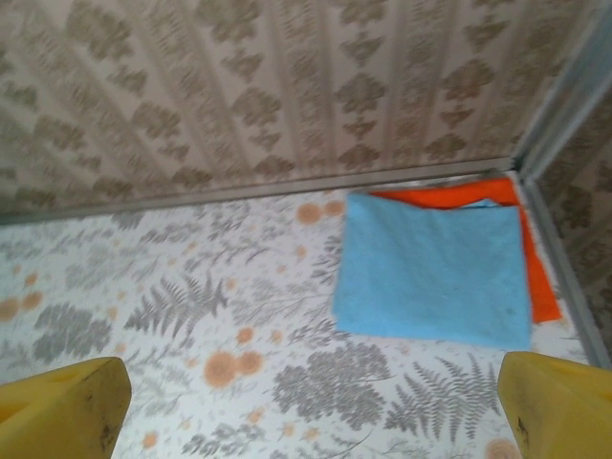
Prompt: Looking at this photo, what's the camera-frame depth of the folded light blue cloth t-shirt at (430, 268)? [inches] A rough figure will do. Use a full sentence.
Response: The estimated depth of the folded light blue cloth t-shirt at (430, 268) from the camera is 20 in.

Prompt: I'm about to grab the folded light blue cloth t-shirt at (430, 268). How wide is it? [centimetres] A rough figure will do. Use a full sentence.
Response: The breadth of the folded light blue cloth t-shirt at (430, 268) is about 24 cm.

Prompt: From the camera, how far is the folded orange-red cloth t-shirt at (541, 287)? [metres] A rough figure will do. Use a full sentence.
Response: The estimated depth of the folded orange-red cloth t-shirt at (541, 287) from the camera is 0.49 m.

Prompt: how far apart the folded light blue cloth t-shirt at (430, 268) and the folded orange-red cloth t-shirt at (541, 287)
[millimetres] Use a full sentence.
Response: Measured in 3D, the distance from the folded light blue cloth t-shirt at (430, 268) to the folded orange-red cloth t-shirt at (541, 287) is 147 mm.

